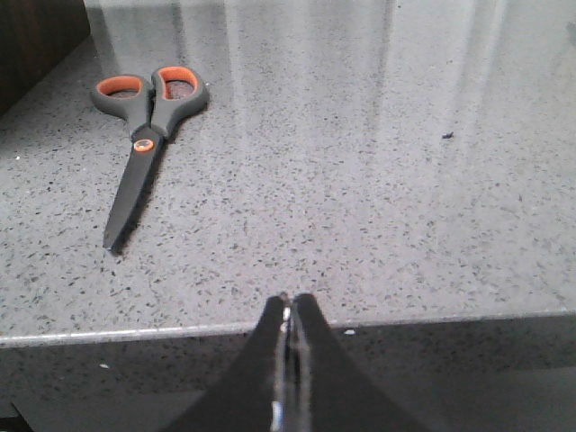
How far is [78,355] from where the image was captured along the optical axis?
6.35 inches

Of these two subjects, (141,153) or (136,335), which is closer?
(136,335)

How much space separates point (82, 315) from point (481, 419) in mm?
166

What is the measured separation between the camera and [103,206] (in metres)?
0.221

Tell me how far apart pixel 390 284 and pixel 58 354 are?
127 mm

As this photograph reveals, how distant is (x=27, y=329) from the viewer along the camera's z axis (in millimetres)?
162

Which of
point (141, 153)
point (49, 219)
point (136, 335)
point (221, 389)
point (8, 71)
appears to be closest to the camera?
point (221, 389)

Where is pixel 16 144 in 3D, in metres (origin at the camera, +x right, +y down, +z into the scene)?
(-0.167, -0.038, 0.270)

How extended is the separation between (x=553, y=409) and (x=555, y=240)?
2.83 inches

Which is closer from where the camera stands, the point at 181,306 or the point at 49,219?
the point at 181,306

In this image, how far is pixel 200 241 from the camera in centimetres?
20.0

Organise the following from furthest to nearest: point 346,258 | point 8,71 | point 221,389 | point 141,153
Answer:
point 8,71 > point 141,153 > point 346,258 > point 221,389

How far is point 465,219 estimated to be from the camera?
0.692 ft

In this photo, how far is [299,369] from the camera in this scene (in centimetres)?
10.4

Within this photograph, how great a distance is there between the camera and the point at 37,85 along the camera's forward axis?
0.340m

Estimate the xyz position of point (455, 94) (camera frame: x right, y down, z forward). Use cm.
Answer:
(12.2, -8.3, 32.8)

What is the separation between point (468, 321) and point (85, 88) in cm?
30.9

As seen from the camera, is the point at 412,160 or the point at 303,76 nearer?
the point at 412,160

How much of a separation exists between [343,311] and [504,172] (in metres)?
0.137

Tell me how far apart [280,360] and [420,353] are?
0.092m

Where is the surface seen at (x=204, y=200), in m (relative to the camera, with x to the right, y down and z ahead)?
(-0.044, -0.003, 0.225)

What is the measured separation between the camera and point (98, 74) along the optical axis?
35.9 centimetres

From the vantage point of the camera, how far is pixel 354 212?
21.6 centimetres
